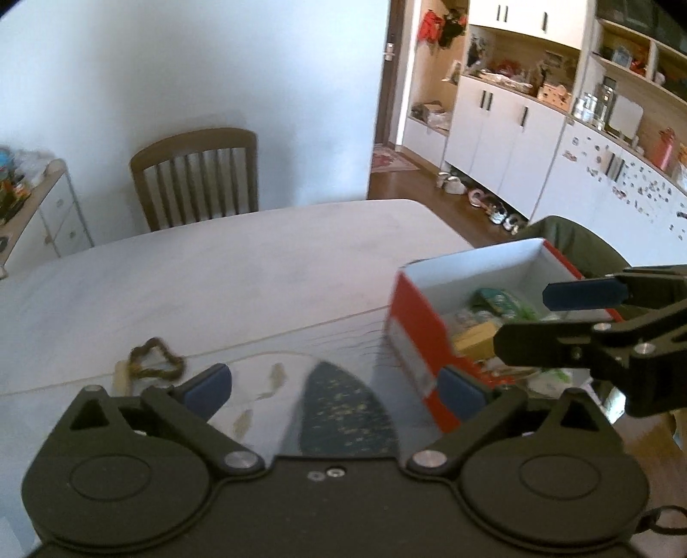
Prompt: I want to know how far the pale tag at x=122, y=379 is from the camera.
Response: 302 mm

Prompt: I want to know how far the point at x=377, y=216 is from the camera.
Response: 616 mm

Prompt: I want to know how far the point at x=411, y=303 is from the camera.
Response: 329 mm

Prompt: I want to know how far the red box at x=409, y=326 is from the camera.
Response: 341 mm

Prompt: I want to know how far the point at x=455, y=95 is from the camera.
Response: 2085 mm

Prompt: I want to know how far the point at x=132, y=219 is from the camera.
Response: 1081 mm

